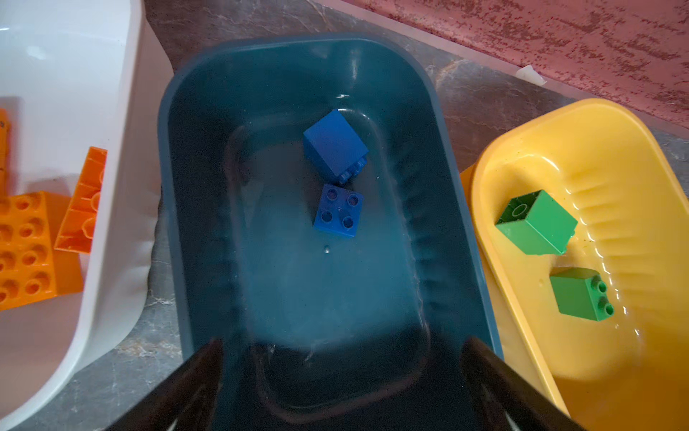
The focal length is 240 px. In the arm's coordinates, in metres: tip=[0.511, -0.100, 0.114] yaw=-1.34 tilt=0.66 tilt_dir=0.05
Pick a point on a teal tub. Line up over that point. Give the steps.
Teal tub: at (178, 187)
Going straight down, the gripper lands at: (322, 308)
Offset right in the picture ≈ -0.081 m
Offset up in the picture ≈ 0.069 m
Picture right, in the arm's axes = (cos(yaw), sin(yaw)) = (cos(-1.34), sin(-1.34)) = (0.229, -0.973)
Picture up, in the arm's axes = (-sin(yaw), cos(yaw)) = (0.973, 0.229)
Move = offset right × picture right + offset up × picture up = -0.081 × (0.229, -0.973) + 0.069 × (0.973, 0.229) = (0.049, 0.095) m
Target = tip + move = (0.511, -0.100) + (0.049, 0.095) = (0.560, -0.005) m
Length of the move = √(0.049² + 0.095²) = 0.107 m
Lined up to begin with (within 0.02 m)? 0.107 ≥ 0.02, so no
